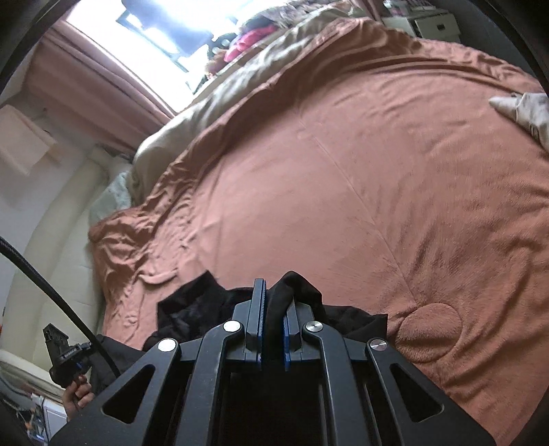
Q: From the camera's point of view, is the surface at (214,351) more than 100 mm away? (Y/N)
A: N.
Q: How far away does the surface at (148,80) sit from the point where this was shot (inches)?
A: 41.3 in.
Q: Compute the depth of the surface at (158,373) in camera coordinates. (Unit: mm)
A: 50 mm.
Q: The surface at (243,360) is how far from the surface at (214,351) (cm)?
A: 1.1 cm.
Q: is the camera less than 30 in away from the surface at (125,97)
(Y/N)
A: N.
